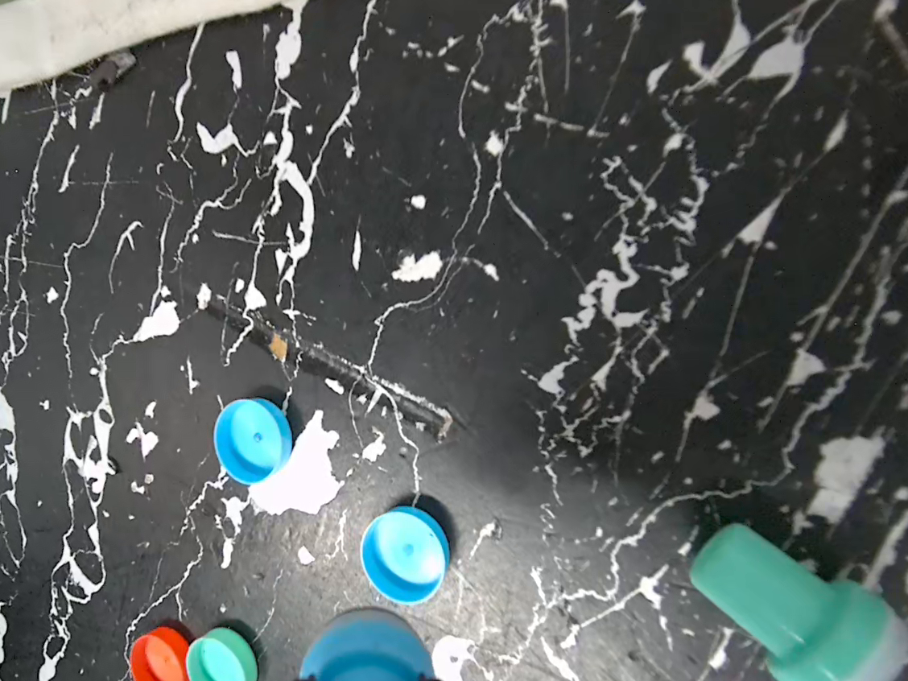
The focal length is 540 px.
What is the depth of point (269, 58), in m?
0.166
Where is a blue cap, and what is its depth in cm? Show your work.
Location: (406, 555)
Edges: (405, 505), (405, 604)
Size in the image = 604 − 505 = 99 px
Physical size ≈ 2.8 cm
Depth = focal length × physical size ÷ size in the image = 540 × 2.8 ÷ 99 = 15.3 cm
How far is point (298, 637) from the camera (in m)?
0.188
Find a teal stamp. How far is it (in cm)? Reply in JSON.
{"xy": [806, 620], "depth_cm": 11.1}
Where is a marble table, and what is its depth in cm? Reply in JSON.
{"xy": [630, 203], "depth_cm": 13.4}
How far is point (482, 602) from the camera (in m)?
0.161
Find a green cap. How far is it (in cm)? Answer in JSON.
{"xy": [222, 668], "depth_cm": 20.0}
